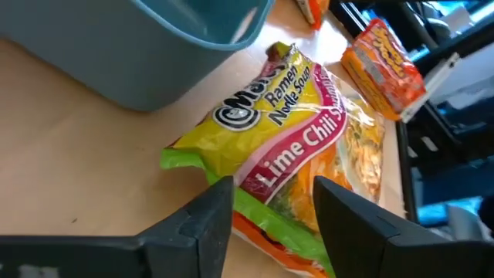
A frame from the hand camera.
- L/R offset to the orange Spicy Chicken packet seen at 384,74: right 0.195 meters
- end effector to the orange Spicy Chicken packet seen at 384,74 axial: 0.294 meters
